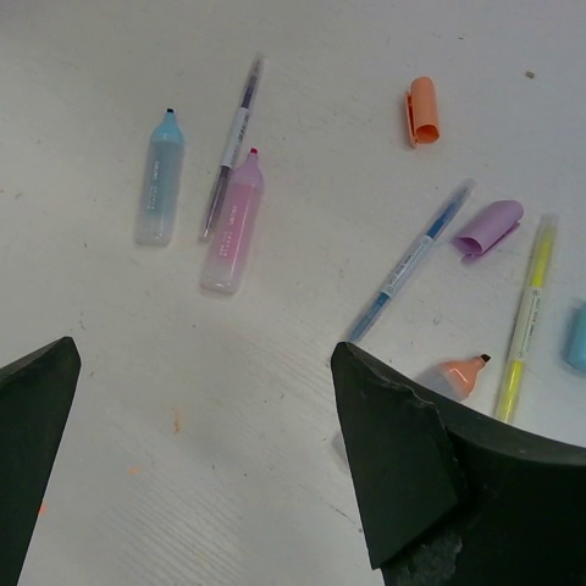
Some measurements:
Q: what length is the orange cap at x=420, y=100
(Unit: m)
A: 0.042
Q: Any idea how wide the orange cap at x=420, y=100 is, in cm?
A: 1.8
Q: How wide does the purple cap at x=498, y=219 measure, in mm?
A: 22
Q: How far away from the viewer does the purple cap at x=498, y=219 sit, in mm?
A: 289
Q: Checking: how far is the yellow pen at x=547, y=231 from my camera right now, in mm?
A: 304
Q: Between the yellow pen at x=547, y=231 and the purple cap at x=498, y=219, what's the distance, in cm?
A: 4.4
